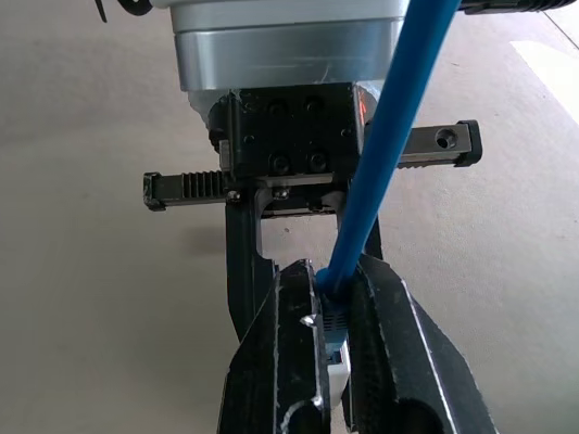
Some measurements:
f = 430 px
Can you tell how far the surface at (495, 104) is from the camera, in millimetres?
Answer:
roughly 232 mm
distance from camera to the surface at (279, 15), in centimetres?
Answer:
roughly 8.7 cm
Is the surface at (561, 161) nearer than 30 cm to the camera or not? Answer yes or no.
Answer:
yes
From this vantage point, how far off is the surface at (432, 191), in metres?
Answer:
roughly 0.196 m
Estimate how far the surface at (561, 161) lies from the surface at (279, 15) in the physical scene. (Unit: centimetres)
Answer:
roughly 18.2 cm
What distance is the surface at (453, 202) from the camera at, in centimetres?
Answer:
roughly 19.3 cm
